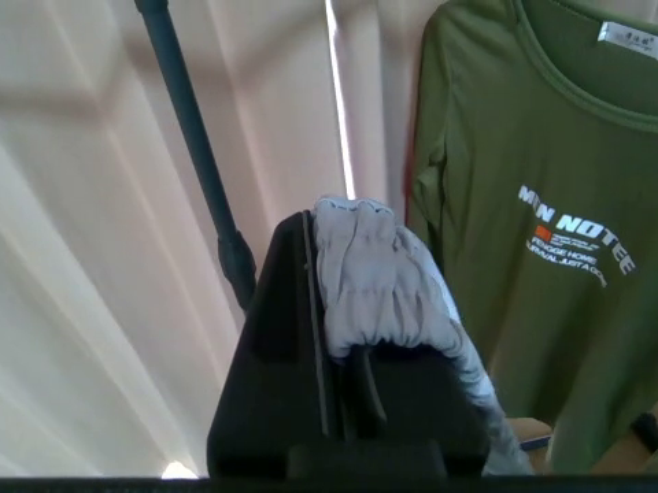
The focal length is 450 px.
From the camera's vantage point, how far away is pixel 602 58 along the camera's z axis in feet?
1.212

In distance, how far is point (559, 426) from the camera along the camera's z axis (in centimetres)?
60.7

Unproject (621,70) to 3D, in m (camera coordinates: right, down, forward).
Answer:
(0.226, -0.137, 0.362)

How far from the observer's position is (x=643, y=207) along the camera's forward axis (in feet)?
1.311

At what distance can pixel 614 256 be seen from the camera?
0.448m

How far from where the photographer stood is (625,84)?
36.3cm

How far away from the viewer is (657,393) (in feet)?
1.556

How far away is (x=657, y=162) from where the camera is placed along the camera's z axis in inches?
14.58

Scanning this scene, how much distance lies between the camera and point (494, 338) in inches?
25.99

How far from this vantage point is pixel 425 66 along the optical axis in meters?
0.483

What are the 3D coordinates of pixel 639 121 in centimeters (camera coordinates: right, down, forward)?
(24.0, -9.8, 36.4)
